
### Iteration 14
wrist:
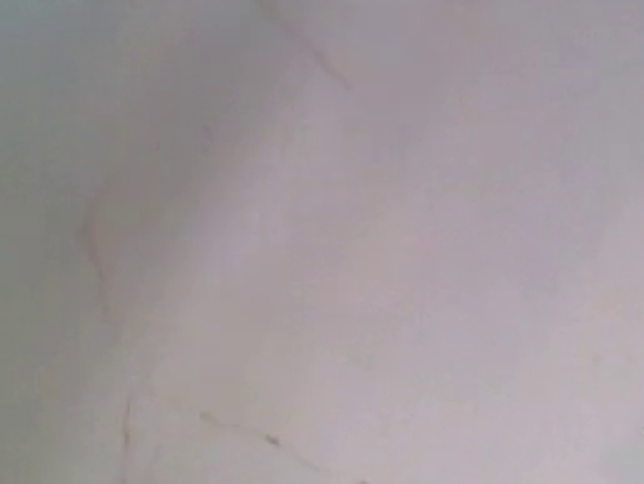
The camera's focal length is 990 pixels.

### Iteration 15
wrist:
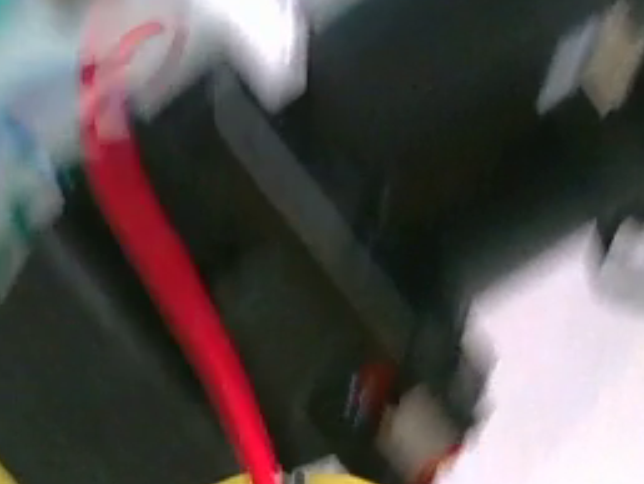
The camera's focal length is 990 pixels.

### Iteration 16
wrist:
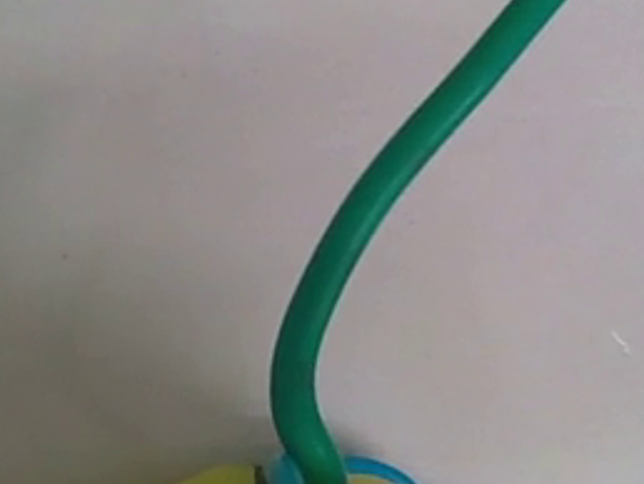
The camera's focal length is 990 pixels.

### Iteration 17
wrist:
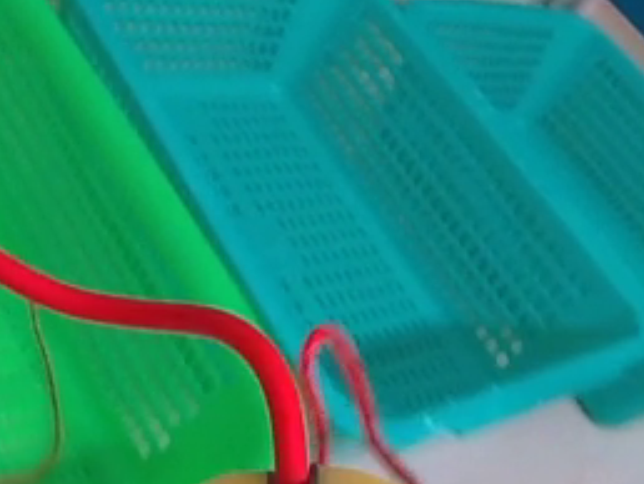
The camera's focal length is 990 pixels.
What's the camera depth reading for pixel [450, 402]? approx. 43.5 cm
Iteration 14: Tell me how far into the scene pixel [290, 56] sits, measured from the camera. approx. 32.2 cm
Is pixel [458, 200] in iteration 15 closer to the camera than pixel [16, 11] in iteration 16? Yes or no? no
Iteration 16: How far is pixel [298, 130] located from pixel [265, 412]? approx. 2.9 cm
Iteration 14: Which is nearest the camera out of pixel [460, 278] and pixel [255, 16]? pixel [460, 278]
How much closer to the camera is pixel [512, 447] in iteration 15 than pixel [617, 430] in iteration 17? 32.7 cm
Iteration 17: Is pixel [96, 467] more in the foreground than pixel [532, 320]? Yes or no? yes
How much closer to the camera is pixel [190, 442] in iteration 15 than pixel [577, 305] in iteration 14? 13.3 cm
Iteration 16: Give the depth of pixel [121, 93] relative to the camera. approx. 9.4 cm
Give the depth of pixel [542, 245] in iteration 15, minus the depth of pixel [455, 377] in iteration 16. 3.1 cm
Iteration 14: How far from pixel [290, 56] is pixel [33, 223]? approx. 10.7 cm
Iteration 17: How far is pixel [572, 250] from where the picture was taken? approx. 59.1 cm
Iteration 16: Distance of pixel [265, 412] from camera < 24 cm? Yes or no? yes
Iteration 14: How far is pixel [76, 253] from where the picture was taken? approx. 25.8 cm
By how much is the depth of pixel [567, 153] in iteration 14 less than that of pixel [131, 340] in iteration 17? 12.5 cm
